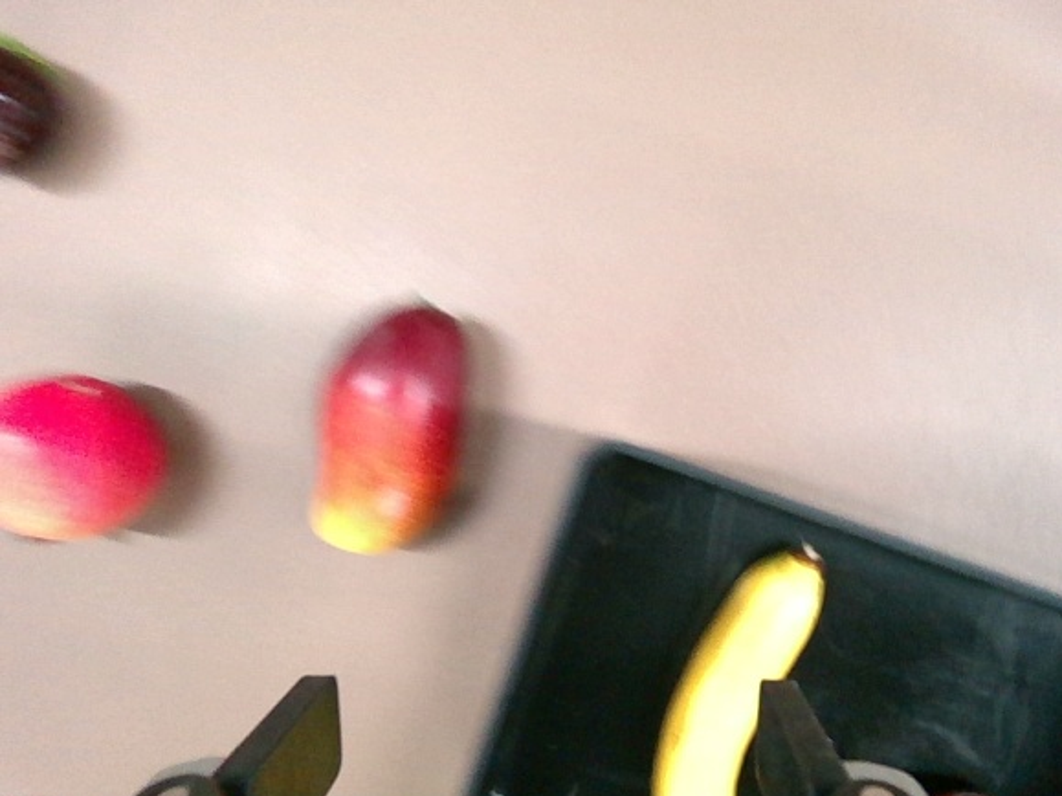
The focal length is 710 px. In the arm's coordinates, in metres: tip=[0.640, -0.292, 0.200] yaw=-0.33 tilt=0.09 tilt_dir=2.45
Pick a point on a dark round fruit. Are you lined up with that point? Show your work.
Dark round fruit: pixel (33, 127)
Going straight down, the gripper lands at: (606, 548)
Offset right in the picture: about -0.265 m
Offset up in the picture: about 0.210 m
Picture right, in the arm's axes = (cos(yaw), sin(yaw)) = (cos(-0.33), sin(-0.33)) = (0.946, -0.324)
Picture up, in the arm's axes = (-sin(yaw), cos(yaw)) = (0.324, 0.946)
Move = offset right * picture right + offset up * picture up = -0.265 * (0.946, -0.324) + 0.210 * (0.324, 0.946) = (-0.183, 0.285) m
Target = tip + move = (0.640, -0.292) + (-0.183, 0.285) = (0.457, -0.007) m
Distance to move = sqrt((-0.183)^2 + 0.285^2) = 0.339 m
Lined up (within 0.02 m)? 0.339 >= 0.02, so no
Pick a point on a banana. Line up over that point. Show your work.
Banana: pixel (756, 637)
Going straight down, the gripper lands at: (606, 548)
Offset right in the picture: about 0.070 m
Offset up in the picture: about -0.035 m
Picture right, in the arm's axes = (cos(yaw), sin(yaw)) = (cos(-0.33), sin(-0.33)) = (0.946, -0.324)
Picture up, in the arm's axes = (-sin(yaw), cos(yaw)) = (0.324, 0.946)
Move = offset right * picture right + offset up * picture up = 0.070 * (0.946, -0.324) + (-0.035) * (0.324, 0.946) = (0.055, -0.056) m
Target = tip + move = (0.640, -0.292) + (0.055, -0.056) = (0.695, -0.348) m
Distance to move = sqrt(0.055^2 + (-0.056)^2) = 0.078 m
Lined up already (within 0.02 m)? 0.078 >= 0.02, so no
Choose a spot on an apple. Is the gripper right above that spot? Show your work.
Apple: pixel (83, 450)
Going straight down, the gripper lands at: (606, 548)
Offset right in the picture: about -0.234 m
Offset up in the picture: about 0.057 m
Picture right, in the arm's axes = (cos(yaw), sin(yaw)) = (cos(-0.33), sin(-0.33)) = (0.946, -0.324)
Picture up, in the arm's axes = (-sin(yaw), cos(yaw)) = (0.324, 0.946)
Move = offset right * picture right + offset up * picture up = -0.234 * (0.946, -0.324) + 0.057 * (0.324, 0.946) = (-0.203, 0.130) m
Target = tip + move = (0.640, -0.292) + (-0.203, 0.130) = (0.437, -0.162) m
Distance to move = sqrt((-0.203)^2 + 0.130^2) = 0.241 m
Lined up (within 0.02 m)? 0.241 >= 0.02, so no
